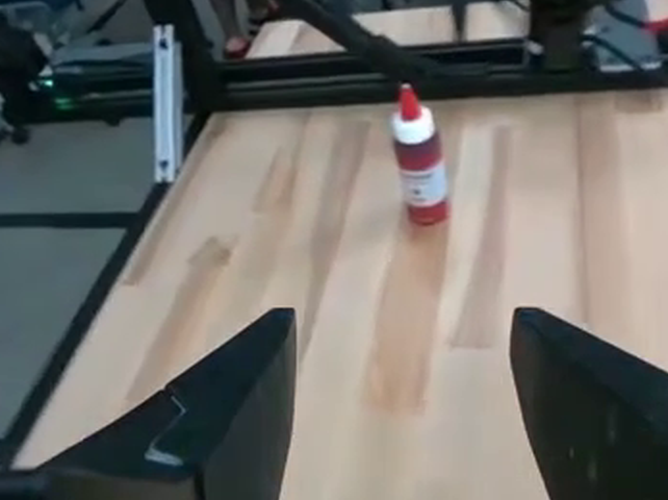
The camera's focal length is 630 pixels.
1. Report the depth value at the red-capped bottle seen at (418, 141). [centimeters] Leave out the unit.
44.7
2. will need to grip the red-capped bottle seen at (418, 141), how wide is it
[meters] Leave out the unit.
0.034
